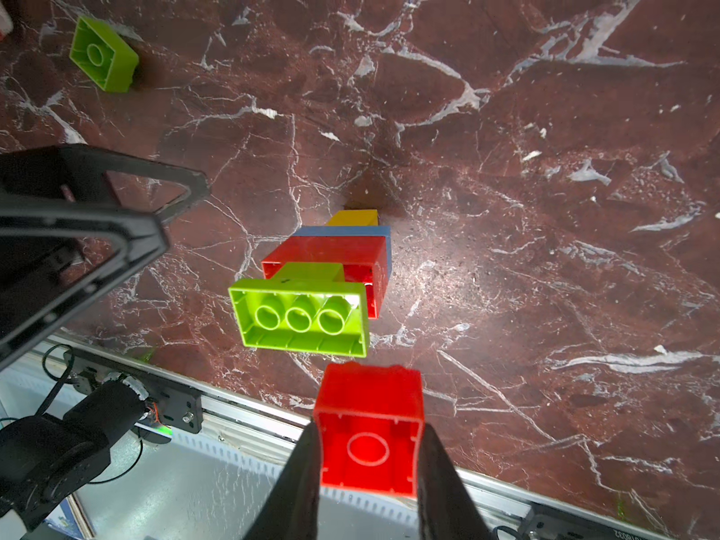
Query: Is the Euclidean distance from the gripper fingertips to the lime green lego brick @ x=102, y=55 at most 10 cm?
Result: no
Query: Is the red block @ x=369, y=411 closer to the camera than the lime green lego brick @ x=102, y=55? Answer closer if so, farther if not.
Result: closer
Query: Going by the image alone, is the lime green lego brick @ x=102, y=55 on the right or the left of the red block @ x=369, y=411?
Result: left
